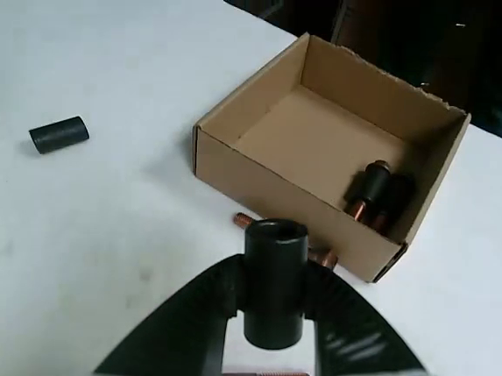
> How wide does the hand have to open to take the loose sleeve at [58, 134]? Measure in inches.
0.7 inches
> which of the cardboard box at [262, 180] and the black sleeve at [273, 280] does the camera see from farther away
The cardboard box
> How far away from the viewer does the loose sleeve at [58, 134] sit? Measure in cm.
27.4 centimetres
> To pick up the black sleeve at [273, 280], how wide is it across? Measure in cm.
1.7 centimetres
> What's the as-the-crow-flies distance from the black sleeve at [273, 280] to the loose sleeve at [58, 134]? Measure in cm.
23.5 centimetres
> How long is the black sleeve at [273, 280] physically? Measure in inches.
1.6 inches
